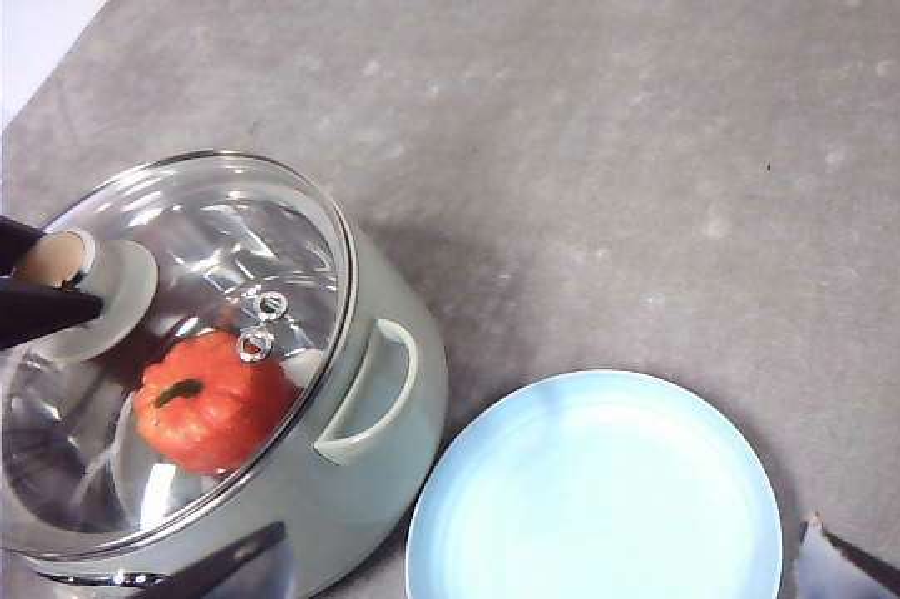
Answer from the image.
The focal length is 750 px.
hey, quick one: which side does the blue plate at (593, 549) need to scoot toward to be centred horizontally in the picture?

left

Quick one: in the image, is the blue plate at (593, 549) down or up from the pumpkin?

down

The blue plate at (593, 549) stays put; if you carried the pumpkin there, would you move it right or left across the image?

right

